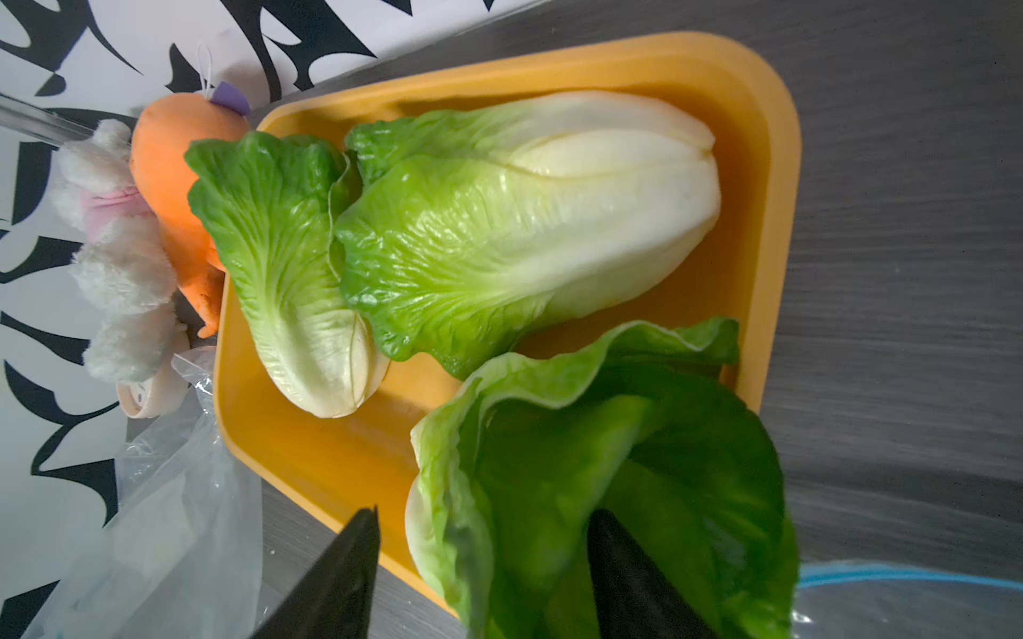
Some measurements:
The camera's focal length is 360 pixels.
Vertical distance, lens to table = 8.6 inches
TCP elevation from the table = 5.3 inches
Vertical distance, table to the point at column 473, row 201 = 3.8 inches
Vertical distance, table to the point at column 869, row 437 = 0.0 inches
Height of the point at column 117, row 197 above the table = 3.5 inches
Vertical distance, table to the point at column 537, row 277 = 3.1 inches
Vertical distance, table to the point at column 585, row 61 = 3.1 inches
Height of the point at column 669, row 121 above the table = 2.9 inches
